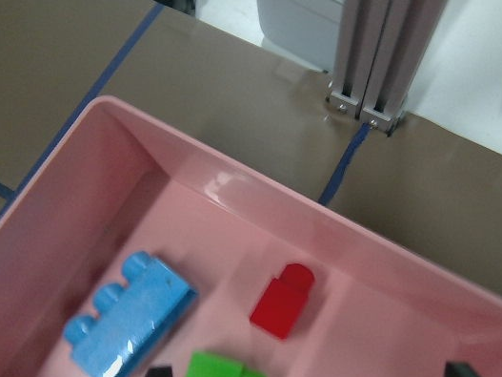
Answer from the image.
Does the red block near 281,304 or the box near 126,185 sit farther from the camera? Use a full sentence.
Of the red block near 281,304 and the box near 126,185, the one sitting further away is the box.
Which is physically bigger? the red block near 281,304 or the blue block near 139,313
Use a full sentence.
In reality, between the red block near 281,304 and the blue block near 139,313, the bigger object is the blue block.
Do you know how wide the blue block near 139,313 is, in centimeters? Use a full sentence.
For the blue block near 139,313, the width is 5.9 cm.
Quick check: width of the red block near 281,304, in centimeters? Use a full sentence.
The red block near 281,304 is approximately 3.0 cm in width.
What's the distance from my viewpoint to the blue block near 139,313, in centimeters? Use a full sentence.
From where the picture was taken, the blue block near 139,313 is about 32.8 cm away.
